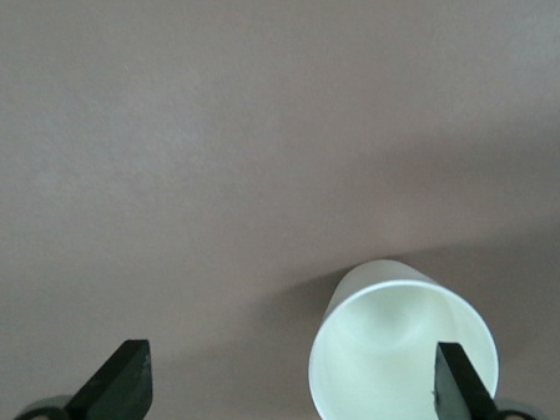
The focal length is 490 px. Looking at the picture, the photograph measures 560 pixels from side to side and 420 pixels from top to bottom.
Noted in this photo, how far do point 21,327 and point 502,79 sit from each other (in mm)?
313

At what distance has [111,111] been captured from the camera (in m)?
0.28

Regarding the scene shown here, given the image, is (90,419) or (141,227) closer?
(90,419)

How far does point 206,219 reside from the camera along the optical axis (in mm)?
283

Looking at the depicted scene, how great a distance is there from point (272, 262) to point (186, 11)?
0.15 m

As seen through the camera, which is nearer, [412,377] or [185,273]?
[412,377]

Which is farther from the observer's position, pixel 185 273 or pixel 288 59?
pixel 185 273

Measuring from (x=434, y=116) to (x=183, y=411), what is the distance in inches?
8.93

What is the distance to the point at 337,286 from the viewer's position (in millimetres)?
280

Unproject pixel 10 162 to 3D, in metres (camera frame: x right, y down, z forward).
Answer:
(-0.155, -0.028, 0.291)

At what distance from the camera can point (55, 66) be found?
0.28 meters

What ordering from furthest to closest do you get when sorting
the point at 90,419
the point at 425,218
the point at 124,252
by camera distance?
1. the point at 124,252
2. the point at 425,218
3. the point at 90,419

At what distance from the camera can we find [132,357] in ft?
0.47

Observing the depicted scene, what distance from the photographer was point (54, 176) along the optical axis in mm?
289

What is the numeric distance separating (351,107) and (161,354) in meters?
0.18

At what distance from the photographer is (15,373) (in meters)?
0.31

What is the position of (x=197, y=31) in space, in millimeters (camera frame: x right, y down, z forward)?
(-46, -100, 270)

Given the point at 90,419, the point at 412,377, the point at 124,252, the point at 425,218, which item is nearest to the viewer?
the point at 90,419

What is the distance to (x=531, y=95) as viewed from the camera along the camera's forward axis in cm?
25.3

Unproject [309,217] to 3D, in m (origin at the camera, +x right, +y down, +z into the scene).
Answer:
(0.017, 0.004, 0.276)

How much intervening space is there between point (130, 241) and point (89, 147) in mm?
58

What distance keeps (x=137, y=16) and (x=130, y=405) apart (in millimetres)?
212

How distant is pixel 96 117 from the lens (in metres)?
0.28
